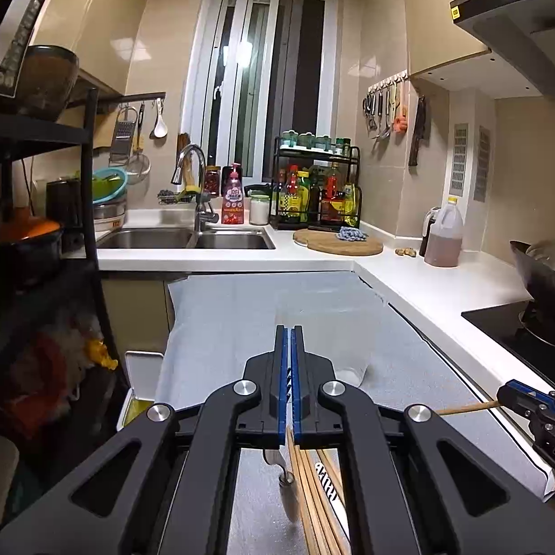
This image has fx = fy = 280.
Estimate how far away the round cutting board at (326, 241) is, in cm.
104.5
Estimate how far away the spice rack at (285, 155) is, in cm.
132.6
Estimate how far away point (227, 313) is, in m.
0.589
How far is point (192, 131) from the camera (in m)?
1.246
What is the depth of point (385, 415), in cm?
7.2
